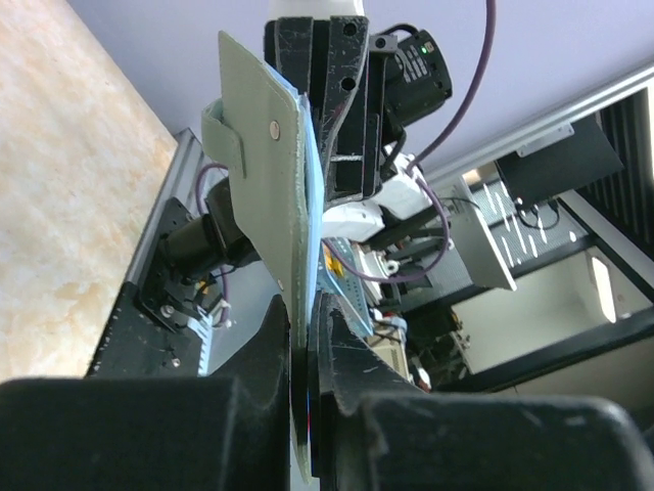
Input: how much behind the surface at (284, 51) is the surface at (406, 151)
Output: 23.4 inches
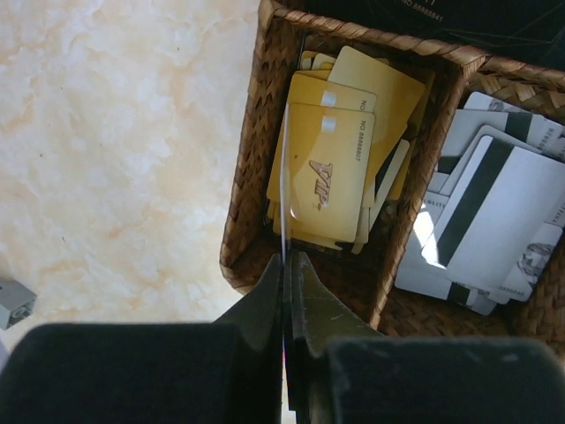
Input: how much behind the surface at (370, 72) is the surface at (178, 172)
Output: 3.6 inches
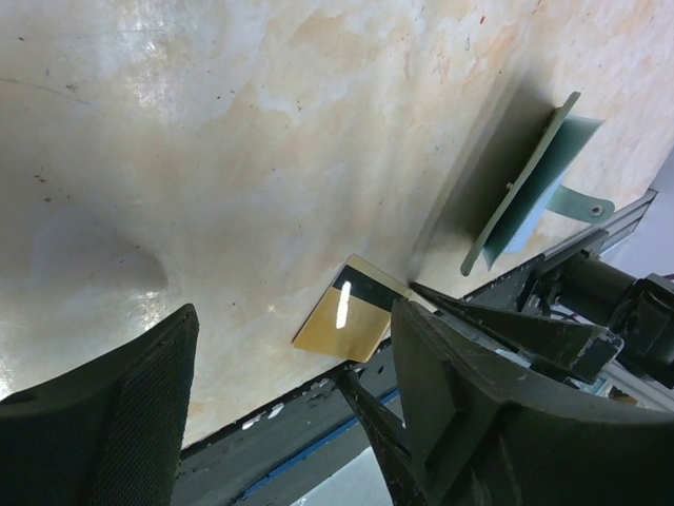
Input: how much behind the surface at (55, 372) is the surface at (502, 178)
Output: 6.4 inches
